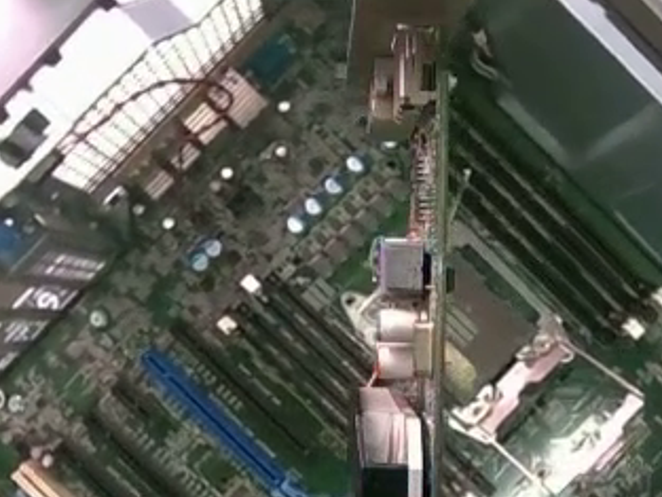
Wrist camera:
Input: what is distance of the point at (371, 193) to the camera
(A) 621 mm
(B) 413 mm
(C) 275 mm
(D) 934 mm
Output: (B)
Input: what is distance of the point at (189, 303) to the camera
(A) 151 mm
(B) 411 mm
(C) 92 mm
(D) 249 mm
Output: (B)
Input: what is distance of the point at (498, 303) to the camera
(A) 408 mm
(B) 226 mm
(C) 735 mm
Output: (A)
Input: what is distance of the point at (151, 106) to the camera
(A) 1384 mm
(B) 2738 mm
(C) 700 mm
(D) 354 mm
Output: (D)
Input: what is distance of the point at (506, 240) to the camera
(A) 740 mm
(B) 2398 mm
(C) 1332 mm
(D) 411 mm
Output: (D)
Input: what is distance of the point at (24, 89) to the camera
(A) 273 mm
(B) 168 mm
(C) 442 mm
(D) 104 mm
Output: (C)
